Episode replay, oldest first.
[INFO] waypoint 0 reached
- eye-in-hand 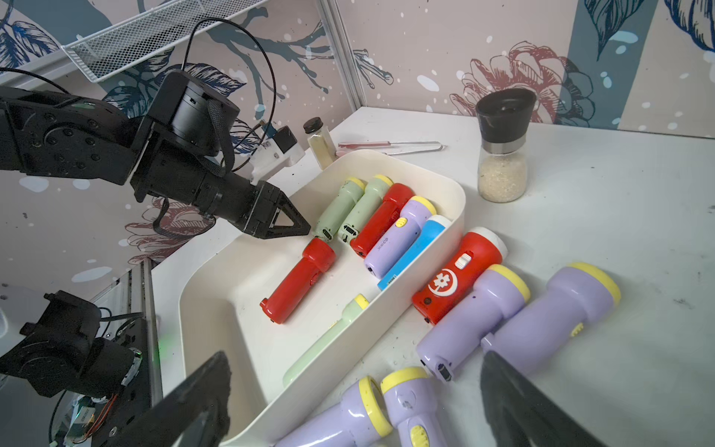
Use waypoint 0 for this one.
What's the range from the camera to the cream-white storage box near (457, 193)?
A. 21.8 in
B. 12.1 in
B
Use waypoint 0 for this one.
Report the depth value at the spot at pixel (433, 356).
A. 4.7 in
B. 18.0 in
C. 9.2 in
C
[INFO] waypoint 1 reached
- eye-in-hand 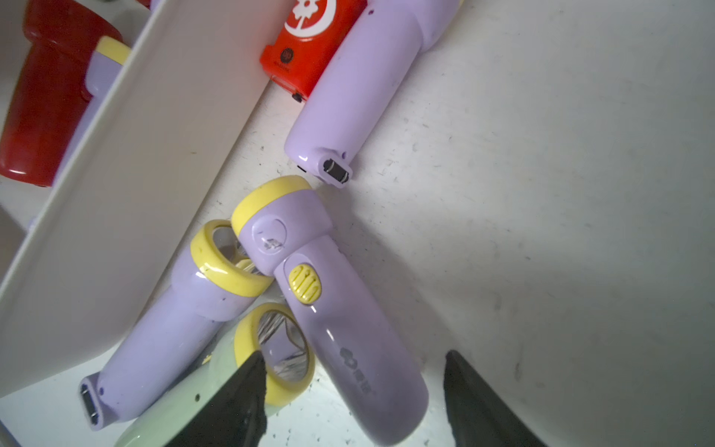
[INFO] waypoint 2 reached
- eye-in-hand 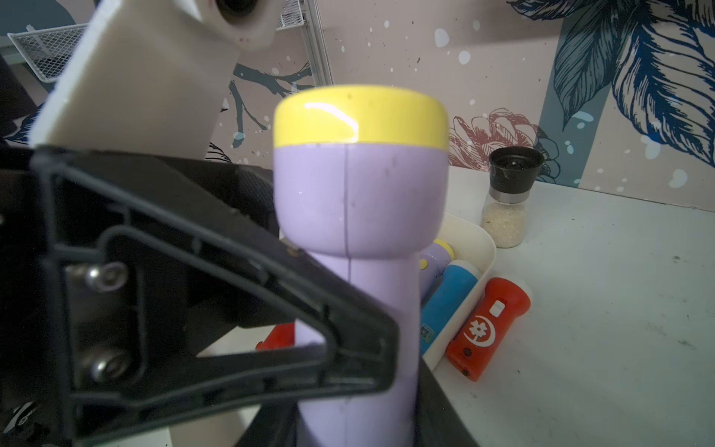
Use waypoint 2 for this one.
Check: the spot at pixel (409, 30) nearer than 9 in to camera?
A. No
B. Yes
A
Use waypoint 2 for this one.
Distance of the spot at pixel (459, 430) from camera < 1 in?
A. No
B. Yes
A
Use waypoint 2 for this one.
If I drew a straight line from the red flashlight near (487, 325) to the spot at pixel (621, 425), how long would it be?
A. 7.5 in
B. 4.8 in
B
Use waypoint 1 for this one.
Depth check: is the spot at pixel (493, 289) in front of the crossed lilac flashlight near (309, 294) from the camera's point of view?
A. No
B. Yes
A
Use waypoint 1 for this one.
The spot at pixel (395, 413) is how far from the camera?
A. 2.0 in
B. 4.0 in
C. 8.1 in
B
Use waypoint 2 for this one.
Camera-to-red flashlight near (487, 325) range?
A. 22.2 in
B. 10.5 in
B
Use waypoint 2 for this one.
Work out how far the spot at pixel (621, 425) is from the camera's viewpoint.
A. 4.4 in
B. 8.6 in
B
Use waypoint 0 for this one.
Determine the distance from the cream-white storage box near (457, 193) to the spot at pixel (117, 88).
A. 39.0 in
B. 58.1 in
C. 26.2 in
C
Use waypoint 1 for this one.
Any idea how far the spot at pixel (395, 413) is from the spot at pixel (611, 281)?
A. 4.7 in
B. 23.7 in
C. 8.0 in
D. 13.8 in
A
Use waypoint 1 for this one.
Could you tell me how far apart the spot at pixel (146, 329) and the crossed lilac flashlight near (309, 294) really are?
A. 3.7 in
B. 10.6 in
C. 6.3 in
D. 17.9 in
A
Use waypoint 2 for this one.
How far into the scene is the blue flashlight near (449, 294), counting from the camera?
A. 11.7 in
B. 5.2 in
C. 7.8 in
A
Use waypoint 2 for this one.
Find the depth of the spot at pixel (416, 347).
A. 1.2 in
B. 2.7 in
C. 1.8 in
B
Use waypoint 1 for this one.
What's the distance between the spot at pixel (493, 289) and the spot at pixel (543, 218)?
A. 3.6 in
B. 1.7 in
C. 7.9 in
B
